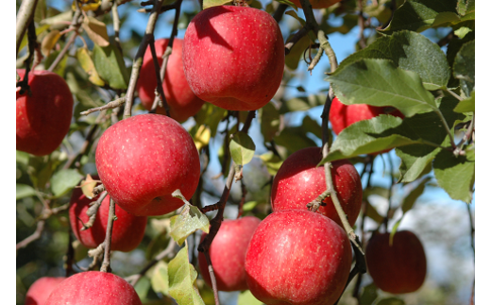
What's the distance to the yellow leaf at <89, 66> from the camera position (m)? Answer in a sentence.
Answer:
Judging by eye, the yellow leaf at <89, 66> is 0.714 m from the camera.
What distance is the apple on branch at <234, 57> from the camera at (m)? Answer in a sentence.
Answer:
Relative to the camera, the apple on branch at <234, 57> sits at a depth of 0.514 m.
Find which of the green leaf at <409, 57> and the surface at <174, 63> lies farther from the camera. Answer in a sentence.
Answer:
Of the green leaf at <409, 57> and the surface at <174, 63>, the one with the larger depth is the surface at <174, 63>.
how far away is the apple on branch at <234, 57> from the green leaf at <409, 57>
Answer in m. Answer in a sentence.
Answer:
The distance from the green leaf at <409, 57> to the apple on branch at <234, 57> is 0.135 m.
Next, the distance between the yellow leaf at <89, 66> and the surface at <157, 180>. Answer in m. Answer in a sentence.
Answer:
The surface at <157, 180> lies at a distance from the yellow leaf at <89, 66> of about 0.281 m.
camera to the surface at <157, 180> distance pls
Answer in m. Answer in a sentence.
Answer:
The surface at <157, 180> appears at a camera distance of 0.481 m.
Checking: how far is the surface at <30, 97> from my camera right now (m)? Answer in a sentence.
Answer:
The distance between the camera and the surface at <30, 97> comes out to 0.636 m.
